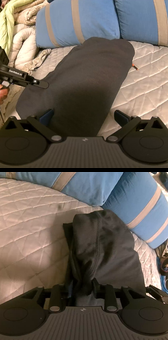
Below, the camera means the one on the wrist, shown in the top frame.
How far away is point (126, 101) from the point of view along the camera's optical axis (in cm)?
18.9

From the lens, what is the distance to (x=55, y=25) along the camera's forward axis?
17.88 inches

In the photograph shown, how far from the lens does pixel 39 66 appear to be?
20.41 inches

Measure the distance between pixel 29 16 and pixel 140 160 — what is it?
852 millimetres

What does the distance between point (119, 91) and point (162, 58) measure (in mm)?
190

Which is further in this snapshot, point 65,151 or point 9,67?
point 9,67

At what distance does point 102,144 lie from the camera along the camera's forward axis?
4.8 centimetres

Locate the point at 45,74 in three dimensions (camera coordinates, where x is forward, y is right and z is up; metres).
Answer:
(0.399, -0.166, 0.040)

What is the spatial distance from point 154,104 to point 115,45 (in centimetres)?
14.3

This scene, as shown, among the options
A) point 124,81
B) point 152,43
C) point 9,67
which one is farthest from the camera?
point 152,43

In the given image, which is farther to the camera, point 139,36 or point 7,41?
point 7,41

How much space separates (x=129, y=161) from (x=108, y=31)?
1.299ft

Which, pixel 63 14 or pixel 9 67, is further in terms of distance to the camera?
pixel 63 14

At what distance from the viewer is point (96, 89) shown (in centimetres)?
13.6

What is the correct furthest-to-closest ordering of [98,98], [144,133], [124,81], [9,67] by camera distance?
[124,81] → [9,67] → [98,98] → [144,133]

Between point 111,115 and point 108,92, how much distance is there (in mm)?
67

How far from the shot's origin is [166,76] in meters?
0.182

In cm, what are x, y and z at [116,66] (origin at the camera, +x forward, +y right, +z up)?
(15.7, 5.5, 3.0)

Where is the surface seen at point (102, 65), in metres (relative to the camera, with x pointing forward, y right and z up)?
(0.155, 0.030, 0.031)

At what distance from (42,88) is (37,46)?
0.558 meters

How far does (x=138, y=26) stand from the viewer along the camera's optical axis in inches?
10.08

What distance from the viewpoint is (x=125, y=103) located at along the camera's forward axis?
18.7 cm

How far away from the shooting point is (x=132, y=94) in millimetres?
196
